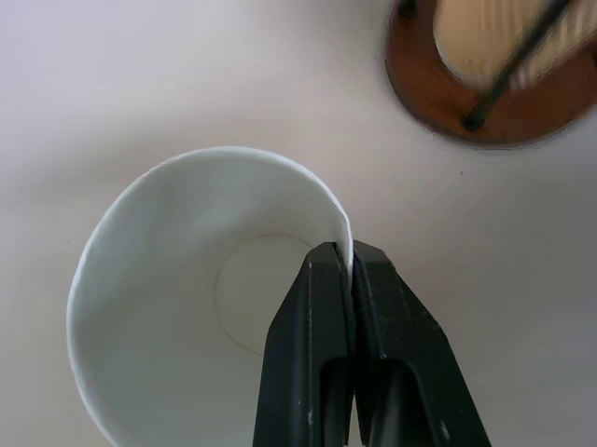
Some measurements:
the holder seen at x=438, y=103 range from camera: 181 mm
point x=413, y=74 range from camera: 184 mm
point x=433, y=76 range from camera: 183 mm
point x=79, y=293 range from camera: 78 mm
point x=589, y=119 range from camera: 171 mm
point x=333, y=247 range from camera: 85 mm
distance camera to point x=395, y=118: 183 mm
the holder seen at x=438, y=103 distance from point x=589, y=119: 69 mm
